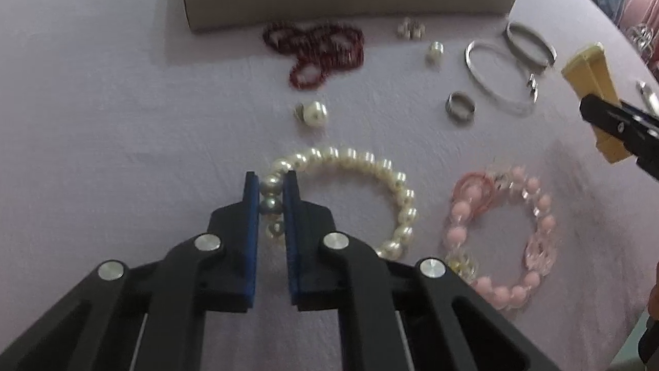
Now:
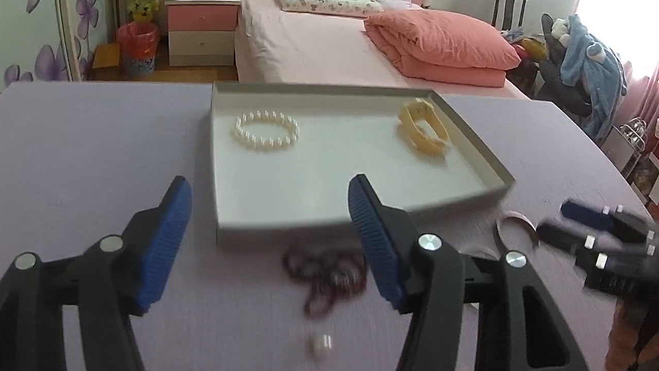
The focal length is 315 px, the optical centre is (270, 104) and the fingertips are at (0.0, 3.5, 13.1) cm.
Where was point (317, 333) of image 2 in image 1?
[307, 101]
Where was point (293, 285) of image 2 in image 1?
[276, 58]
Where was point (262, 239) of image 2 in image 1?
[239, 17]
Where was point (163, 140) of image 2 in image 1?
out of view
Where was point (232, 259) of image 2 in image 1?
[205, 41]
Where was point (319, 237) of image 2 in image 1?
[305, 15]
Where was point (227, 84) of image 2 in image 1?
out of view
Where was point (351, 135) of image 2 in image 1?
out of view
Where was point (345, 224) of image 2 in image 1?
out of view
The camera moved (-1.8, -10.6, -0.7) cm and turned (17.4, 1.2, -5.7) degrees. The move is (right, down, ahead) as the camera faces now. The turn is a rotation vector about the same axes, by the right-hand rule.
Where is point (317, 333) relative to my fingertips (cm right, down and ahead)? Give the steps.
Match in image 1: (307, 101)
Lens distortion: too large to triangulate
Depth by eye ~ 17.6 cm
Right of the camera ~ 3.3 cm
Down from the camera ~ 16.1 cm
Offset = (right, down, depth) - fingertips = (3.3, 16.1, 17.6) - (0.0, 3.5, 13.1) = (3.3, 12.6, 4.5) cm
Between the fingers? no
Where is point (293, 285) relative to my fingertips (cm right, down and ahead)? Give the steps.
Match in image 1: (276, 58)
Lens distortion: too large to triangulate
Depth by eye ~ 21.0 cm
Right of the camera ~ 1.7 cm
Down from the camera ~ 13.7 cm
Offset = (right, down, depth) - fingertips = (1.7, 13.7, 21.0) - (0.0, 3.5, 13.1) = (1.7, 10.2, 7.9) cm
Between the fingers? no
